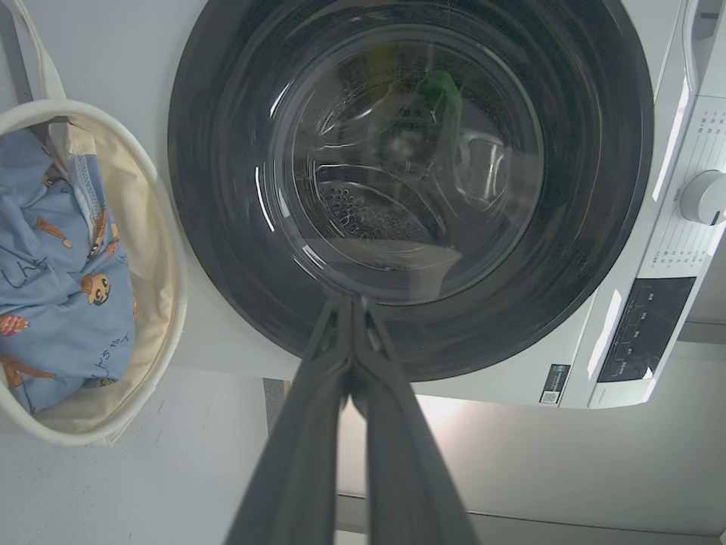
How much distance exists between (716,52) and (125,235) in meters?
0.645

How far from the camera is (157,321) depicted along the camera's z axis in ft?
1.499

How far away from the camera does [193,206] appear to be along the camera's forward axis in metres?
0.410

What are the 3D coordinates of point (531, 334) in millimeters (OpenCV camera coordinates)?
(193, 71, 429)

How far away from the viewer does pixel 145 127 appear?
16.20 inches

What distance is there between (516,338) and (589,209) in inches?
6.36

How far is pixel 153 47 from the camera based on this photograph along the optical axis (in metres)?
0.373

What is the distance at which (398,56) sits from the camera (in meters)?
0.377

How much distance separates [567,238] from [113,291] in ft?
1.480

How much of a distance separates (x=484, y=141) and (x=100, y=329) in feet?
1.366

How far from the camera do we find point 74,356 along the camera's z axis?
0.295 meters

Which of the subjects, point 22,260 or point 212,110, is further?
point 212,110

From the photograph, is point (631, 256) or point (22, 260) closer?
point (22, 260)

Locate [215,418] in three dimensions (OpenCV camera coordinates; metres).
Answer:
(-0.424, 0.418, 1.065)

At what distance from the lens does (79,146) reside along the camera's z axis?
0.300 metres

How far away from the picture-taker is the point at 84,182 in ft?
1.000

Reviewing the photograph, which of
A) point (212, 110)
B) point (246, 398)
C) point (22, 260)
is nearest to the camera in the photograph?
point (22, 260)

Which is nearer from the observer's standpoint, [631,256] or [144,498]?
[631,256]

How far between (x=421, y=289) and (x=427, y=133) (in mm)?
188

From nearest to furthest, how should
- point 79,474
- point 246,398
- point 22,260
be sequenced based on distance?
point 22,260 < point 79,474 < point 246,398

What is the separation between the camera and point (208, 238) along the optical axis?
0.430m

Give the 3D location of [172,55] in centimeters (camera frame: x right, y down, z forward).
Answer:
(-19.9, -22.6, 37.5)

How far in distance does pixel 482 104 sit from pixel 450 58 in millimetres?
58
